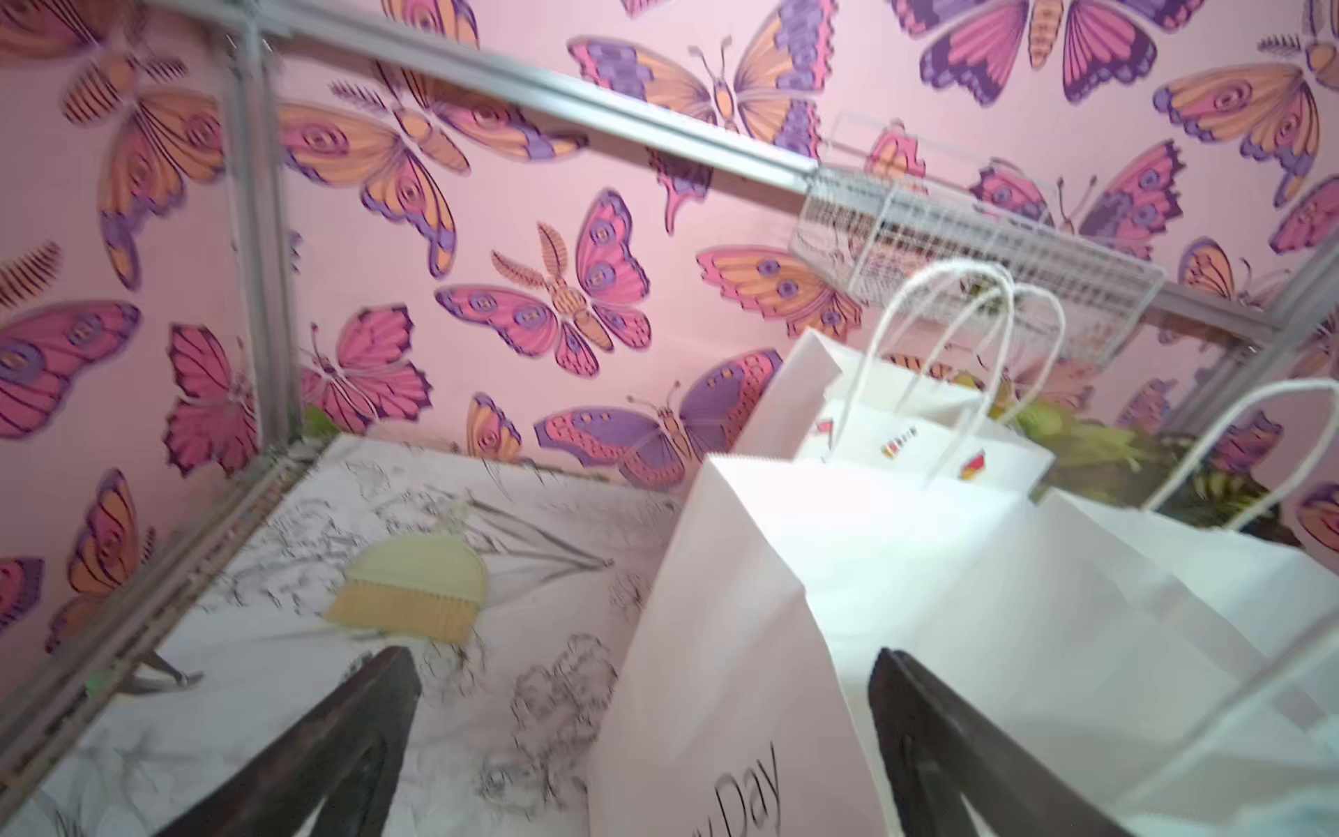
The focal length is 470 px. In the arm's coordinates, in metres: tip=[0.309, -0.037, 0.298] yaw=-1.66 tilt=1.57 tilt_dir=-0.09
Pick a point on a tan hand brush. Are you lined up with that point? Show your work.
Tan hand brush: at (415, 580)
Where the gripper would land if lowered vertically: below the image
Gap right in the image ≈ -0.142 m
Gap up in the image ≈ 0.256 m
Image right, in the arm's axes = (cos(yaw), sin(yaw)) = (cos(-1.66), sin(-1.66)) = (-0.089, -0.996)
Image up, in the arm's axes = (-sin(yaw), cos(yaw)) = (0.996, -0.089)
Move = gap right · image right + gap up · image up = -0.142 · (-0.089, -0.996) + 0.256 · (0.996, -0.089) = (0.268, 0.119) m
Target = tip + move = (0.309, -0.037) + (0.268, 0.119) = (0.577, 0.082) m
Distance to move = √(0.268² + 0.119²) = 0.293 m
Lined up (within 0.02 m)? 0.293 ≥ 0.02, so no
